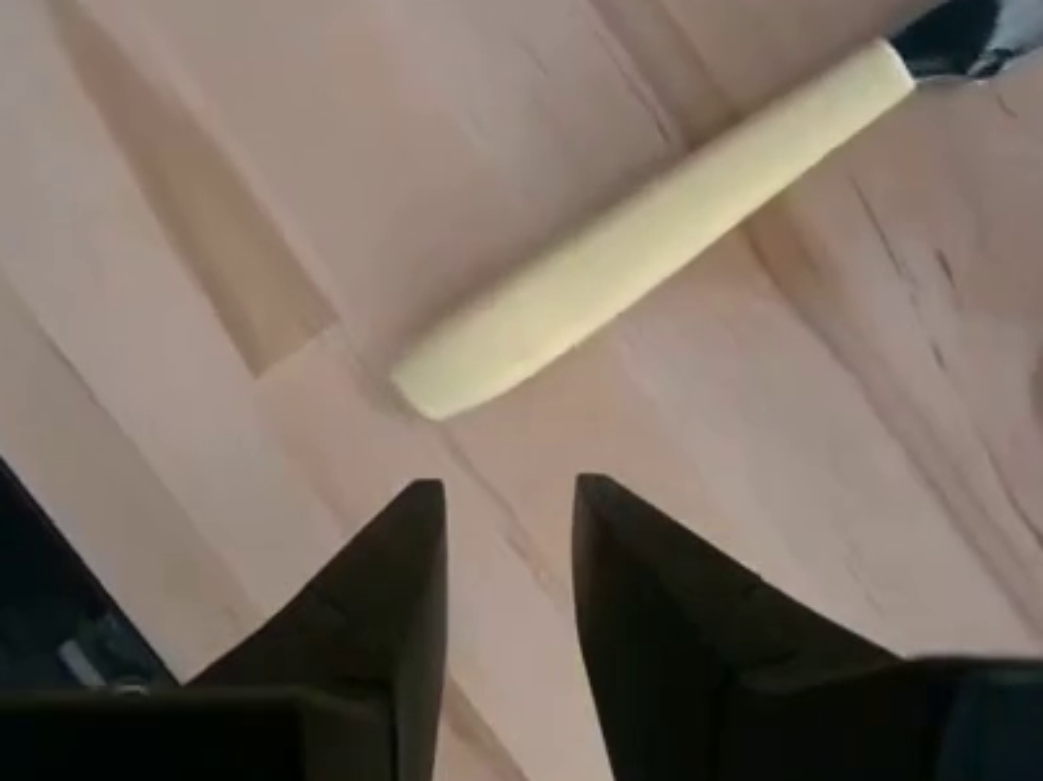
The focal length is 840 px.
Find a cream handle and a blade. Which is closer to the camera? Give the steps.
Cream handle: at (591, 278), depth ≈ 16.7 cm
Blade: at (958, 37), depth ≈ 13.0 cm
Depths: 13.0 < 16.7
Closer: blade
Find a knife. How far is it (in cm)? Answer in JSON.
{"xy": [493, 347], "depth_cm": 18.2}
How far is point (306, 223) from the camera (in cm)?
19.0
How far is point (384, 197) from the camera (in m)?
0.180
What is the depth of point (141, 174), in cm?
20.2
